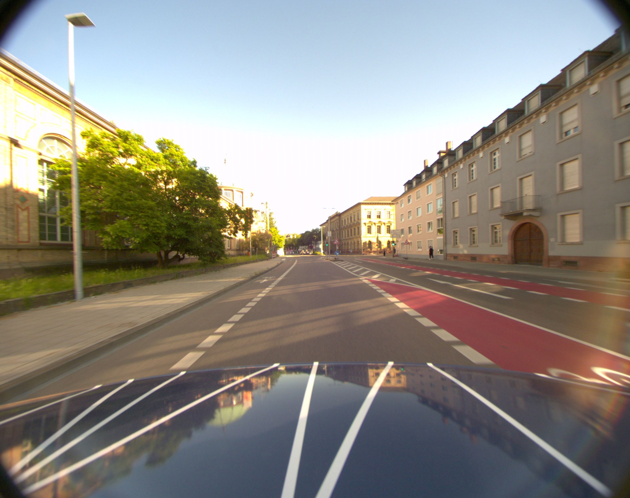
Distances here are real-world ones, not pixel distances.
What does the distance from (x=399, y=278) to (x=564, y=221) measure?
13042mm

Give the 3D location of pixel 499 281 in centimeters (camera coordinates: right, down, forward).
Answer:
(871, 142, 1052)

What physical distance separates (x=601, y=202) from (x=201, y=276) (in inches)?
945

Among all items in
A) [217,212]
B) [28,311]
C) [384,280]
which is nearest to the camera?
[28,311]

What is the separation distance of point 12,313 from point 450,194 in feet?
109

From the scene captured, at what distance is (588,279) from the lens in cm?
1113

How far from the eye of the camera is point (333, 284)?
10386 millimetres

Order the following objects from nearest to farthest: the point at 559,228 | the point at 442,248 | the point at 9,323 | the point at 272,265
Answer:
1. the point at 9,323
2. the point at 559,228
3. the point at 272,265
4. the point at 442,248

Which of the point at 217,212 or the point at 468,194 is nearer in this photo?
the point at 217,212

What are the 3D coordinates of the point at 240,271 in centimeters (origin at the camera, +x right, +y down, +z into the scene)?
(-582, 157, 1702)

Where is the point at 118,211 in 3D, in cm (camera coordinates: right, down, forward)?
(-824, -167, 925)

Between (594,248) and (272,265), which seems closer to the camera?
(594,248)

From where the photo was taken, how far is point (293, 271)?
18220 millimetres

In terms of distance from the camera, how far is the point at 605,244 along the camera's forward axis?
12479 mm

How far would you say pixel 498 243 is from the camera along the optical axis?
20126 mm

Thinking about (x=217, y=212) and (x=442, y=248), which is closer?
(x=217, y=212)

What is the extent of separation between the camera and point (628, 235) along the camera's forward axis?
11.7 meters

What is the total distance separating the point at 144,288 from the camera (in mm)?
9438

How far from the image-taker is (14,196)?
9856mm

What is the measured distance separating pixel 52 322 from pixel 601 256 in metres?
23.8

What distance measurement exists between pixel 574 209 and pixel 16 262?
1183 inches

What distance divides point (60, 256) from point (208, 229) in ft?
25.8

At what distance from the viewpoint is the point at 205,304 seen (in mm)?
7212
